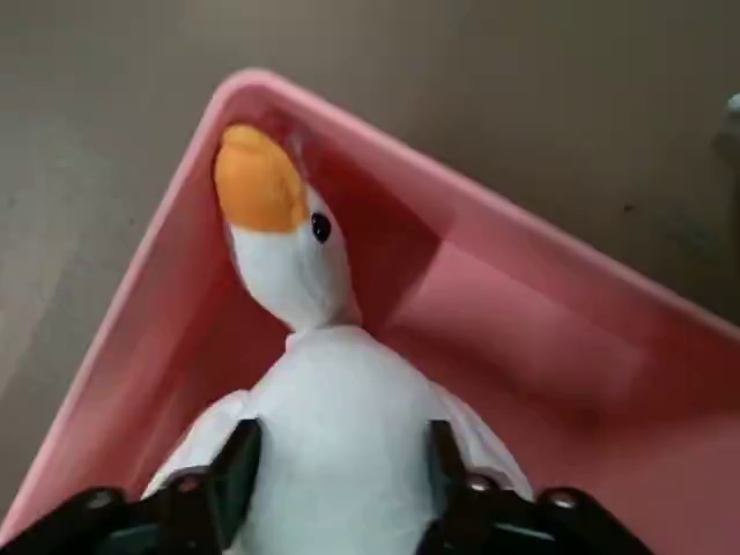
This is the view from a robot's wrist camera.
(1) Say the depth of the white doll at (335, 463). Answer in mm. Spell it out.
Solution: One hundred thirty-one millimetres
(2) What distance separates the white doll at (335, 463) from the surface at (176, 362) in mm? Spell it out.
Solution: One hundred twenty-seven millimetres
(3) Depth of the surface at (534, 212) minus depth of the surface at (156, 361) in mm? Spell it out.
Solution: Fifty-six millimetres
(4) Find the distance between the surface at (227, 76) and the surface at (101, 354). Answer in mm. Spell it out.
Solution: One hundred sixty-five millimetres
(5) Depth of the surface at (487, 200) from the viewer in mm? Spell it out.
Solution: One hundred fifty-three millimetres
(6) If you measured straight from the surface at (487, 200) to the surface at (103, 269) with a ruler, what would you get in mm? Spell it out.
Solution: Two hundred nine millimetres
